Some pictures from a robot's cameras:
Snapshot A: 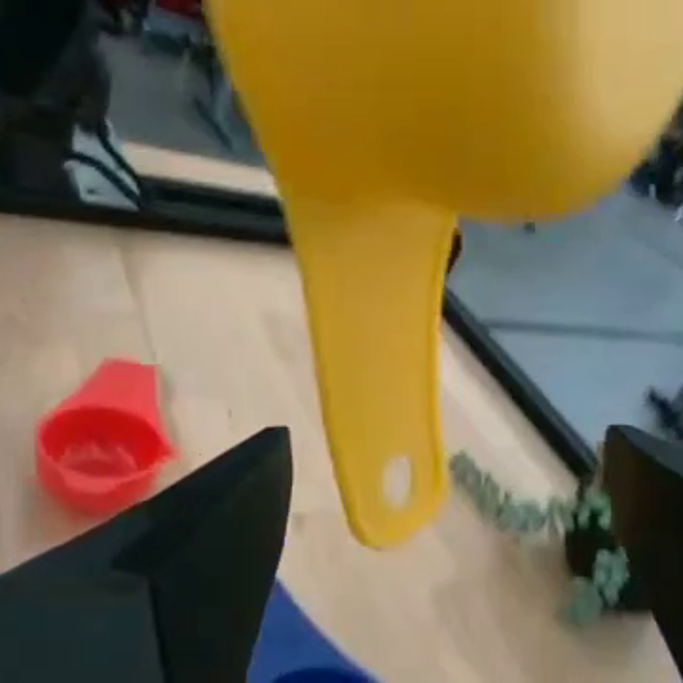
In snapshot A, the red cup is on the left.
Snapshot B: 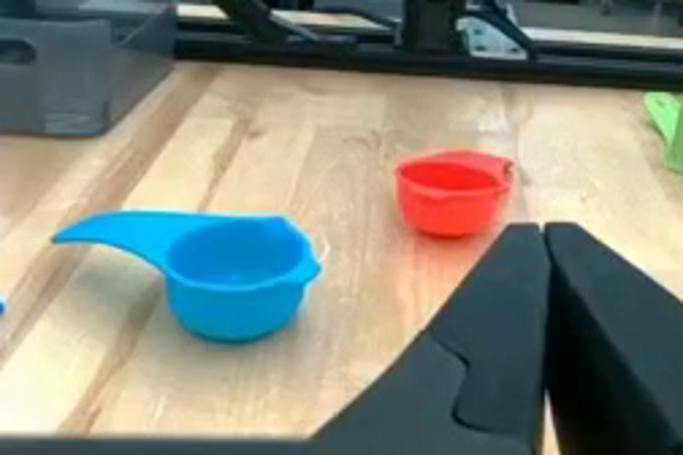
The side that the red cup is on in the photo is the right.
